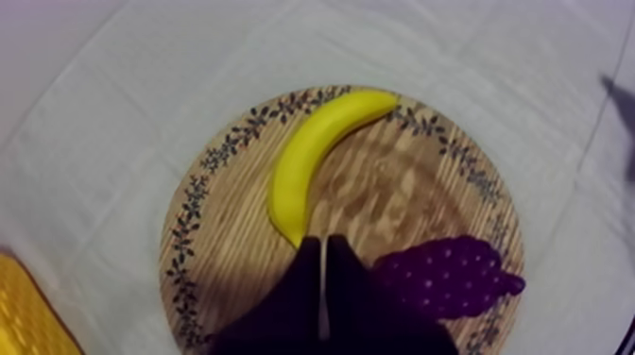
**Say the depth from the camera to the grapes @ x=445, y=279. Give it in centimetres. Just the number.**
25.6

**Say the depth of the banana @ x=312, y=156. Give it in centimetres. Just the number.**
30.0

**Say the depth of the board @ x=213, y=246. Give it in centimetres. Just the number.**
31.2

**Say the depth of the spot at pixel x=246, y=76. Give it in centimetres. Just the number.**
36.3

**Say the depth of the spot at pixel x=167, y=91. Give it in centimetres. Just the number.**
36.4

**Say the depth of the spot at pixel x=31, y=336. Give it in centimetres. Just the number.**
24.2

